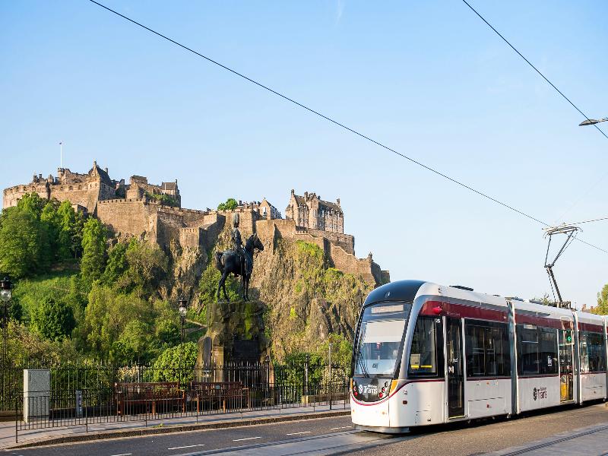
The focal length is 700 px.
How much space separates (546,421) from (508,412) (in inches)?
52.4

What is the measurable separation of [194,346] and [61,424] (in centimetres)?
3550

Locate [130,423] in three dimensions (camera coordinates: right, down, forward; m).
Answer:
(-4.34, 4.89, 17.48)

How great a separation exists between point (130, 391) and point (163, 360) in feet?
120

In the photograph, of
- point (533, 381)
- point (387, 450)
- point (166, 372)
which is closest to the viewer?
point (387, 450)

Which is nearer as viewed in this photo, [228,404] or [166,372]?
[228,404]

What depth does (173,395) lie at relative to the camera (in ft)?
67.3

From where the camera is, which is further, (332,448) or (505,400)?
(505,400)

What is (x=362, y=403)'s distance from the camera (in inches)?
580

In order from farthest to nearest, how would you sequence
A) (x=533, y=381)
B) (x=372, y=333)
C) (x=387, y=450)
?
1. (x=533, y=381)
2. (x=372, y=333)
3. (x=387, y=450)

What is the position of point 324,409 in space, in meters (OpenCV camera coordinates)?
(0.65, 5.88, 22.67)

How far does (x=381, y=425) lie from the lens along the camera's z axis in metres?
14.4

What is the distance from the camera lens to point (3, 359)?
746 inches

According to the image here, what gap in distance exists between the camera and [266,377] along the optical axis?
23.7 m

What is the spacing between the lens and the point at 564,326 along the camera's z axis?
21344mm

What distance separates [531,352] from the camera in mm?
19125

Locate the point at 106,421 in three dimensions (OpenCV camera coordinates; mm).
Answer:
(-5129, 5010, 18109)

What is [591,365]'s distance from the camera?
23.0 m

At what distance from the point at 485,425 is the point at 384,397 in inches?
175

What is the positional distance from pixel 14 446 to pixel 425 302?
8.81 m

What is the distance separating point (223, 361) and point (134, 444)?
28.5 feet

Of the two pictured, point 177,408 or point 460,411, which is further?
point 177,408

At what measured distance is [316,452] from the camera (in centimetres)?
1257
